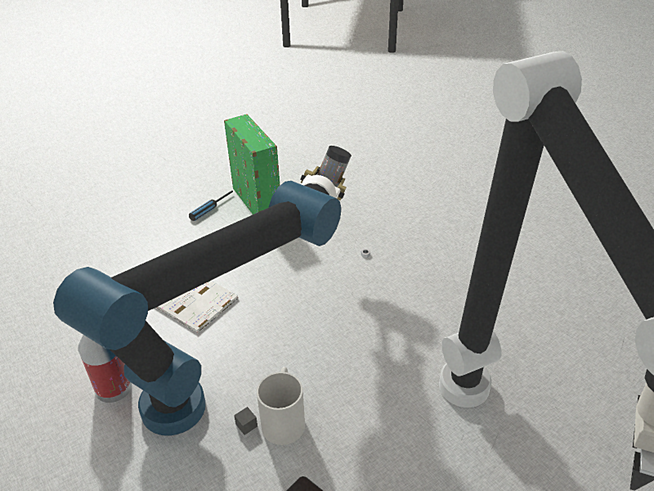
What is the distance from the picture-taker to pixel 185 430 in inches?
46.37

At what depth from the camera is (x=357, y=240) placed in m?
1.575

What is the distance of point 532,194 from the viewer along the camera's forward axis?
5.581 ft

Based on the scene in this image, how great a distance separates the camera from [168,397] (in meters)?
1.104

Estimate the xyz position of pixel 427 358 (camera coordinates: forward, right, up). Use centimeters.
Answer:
(130.0, 19.6, -22.2)

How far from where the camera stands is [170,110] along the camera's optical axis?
205.8 cm

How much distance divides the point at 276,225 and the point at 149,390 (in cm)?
35.0

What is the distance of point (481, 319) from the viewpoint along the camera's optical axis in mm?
1077

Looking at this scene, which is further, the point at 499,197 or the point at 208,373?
the point at 208,373

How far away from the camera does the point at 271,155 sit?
1522mm

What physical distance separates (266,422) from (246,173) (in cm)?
66.2

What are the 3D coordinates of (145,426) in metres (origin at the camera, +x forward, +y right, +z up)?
(1.193, -0.327, -0.325)

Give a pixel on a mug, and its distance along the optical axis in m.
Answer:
[279,396], 1.192 m

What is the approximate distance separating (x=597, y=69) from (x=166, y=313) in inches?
65.43

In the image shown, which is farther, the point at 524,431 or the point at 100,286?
the point at 524,431

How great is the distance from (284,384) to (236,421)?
109 millimetres

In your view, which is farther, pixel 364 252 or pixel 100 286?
pixel 364 252

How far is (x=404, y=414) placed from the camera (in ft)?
3.948
